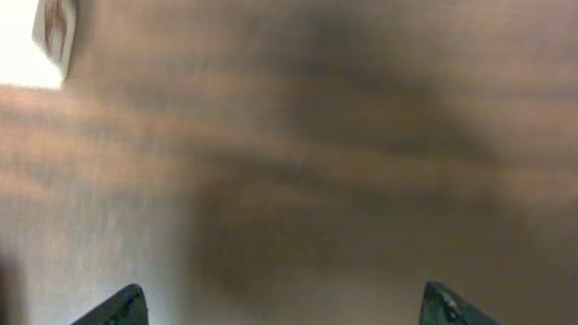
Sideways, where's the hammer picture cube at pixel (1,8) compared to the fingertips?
left 8.4cm

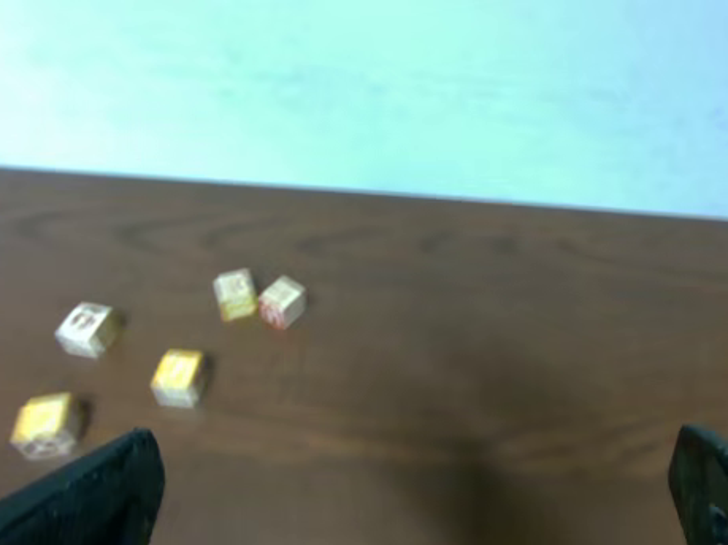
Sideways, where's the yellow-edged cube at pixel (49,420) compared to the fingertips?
left 26.6cm

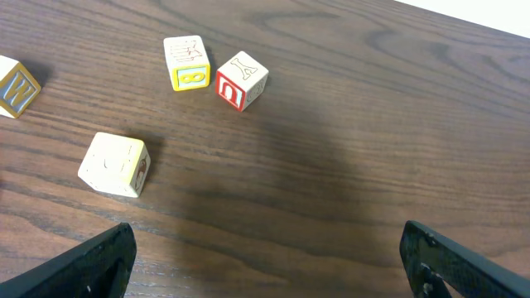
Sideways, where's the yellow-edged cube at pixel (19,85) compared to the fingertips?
left 16.5cm

